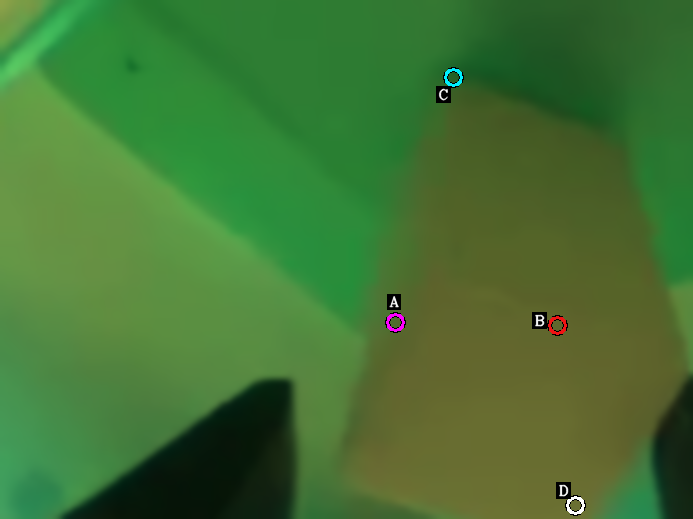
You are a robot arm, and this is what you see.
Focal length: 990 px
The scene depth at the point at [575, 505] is 10.4 cm.
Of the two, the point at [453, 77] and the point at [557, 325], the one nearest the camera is the point at [557, 325].
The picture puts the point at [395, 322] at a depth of 10.1 cm.
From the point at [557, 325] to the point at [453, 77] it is 6.3 cm.
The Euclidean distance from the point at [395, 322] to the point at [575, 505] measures 2.8 cm.
